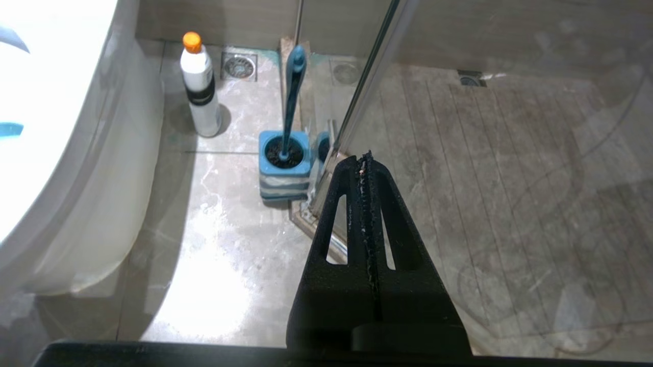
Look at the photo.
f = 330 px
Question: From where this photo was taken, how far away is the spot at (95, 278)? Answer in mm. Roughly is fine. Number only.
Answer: 635

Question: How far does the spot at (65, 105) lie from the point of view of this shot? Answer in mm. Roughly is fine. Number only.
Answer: 364

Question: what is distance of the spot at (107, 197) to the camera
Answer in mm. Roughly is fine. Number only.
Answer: 579

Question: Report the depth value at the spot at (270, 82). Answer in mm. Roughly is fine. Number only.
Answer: 949

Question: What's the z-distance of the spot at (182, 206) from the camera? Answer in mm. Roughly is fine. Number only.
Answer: 741

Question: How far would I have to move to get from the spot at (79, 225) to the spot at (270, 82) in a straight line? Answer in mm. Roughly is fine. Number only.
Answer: 628

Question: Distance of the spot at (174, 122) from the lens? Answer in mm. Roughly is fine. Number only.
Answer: 824

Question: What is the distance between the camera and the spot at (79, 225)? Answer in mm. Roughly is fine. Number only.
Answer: 465

